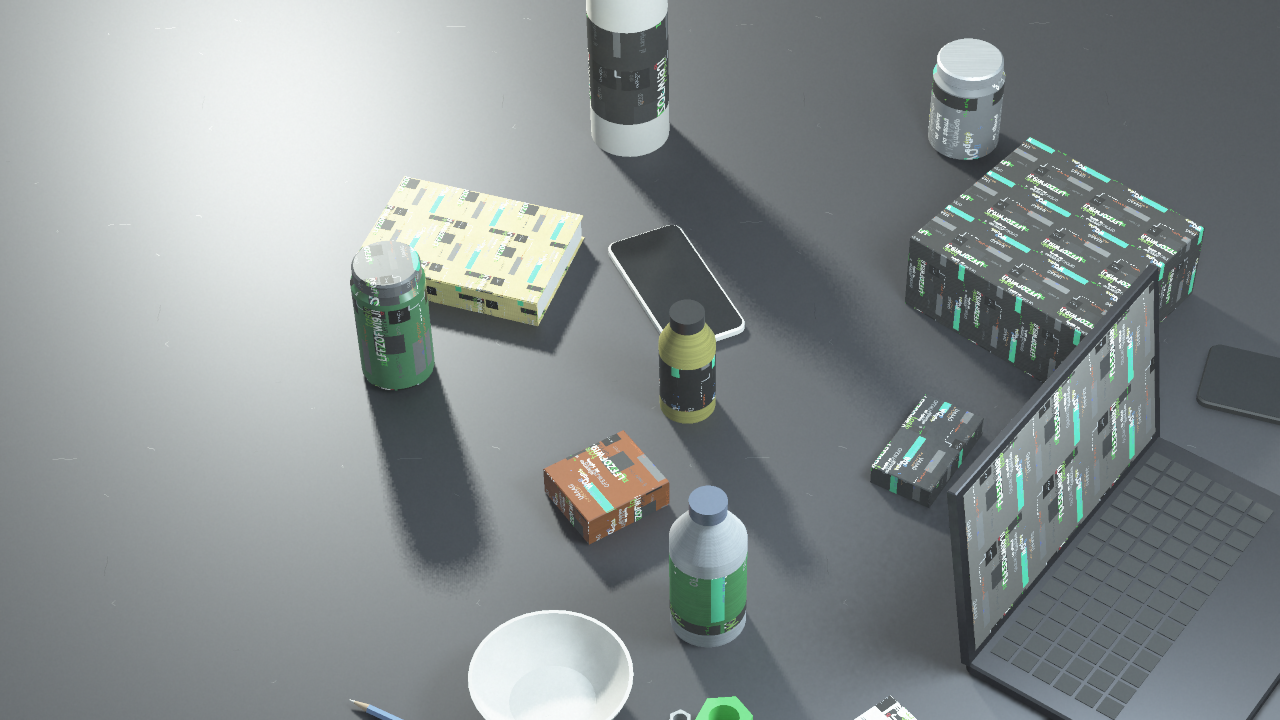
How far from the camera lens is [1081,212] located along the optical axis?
2.235 m

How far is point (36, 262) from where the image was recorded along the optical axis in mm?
2333

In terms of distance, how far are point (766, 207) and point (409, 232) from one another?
33.7 centimetres

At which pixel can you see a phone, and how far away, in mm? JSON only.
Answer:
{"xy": [672, 278], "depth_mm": 2291}

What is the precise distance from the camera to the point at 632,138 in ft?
7.895

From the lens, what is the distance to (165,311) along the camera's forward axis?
7.496 ft

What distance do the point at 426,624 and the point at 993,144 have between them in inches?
29.93

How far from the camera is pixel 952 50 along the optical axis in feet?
7.759

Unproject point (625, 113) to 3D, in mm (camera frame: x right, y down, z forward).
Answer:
(-14, -233, 2384)

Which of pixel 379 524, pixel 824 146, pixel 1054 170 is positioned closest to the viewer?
pixel 379 524

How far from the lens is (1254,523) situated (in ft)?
6.787

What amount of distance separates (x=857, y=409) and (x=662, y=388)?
172 millimetres

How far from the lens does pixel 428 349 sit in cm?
219.4

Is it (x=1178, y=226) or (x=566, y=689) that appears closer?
(x=566, y=689)

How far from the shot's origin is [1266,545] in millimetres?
2053

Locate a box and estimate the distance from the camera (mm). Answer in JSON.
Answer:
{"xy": [927, 450], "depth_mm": 2120}

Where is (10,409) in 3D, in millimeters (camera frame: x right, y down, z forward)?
(-551, 43, 2202)

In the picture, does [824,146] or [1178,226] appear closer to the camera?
[1178,226]

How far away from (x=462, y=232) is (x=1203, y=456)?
27.29 inches
